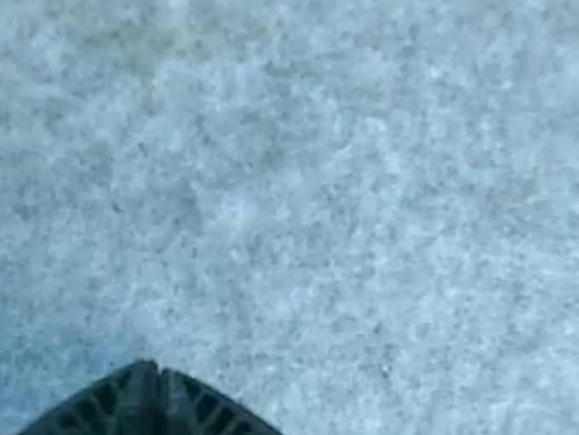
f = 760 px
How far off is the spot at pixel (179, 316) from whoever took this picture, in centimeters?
12.7 centimeters

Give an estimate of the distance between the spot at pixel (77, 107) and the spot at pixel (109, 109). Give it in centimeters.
0.5 centimeters

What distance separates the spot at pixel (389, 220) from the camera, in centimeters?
13.7 centimeters

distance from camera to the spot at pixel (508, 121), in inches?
5.6 inches

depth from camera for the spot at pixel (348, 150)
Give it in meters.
0.136 meters

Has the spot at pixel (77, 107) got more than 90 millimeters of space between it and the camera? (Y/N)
Y

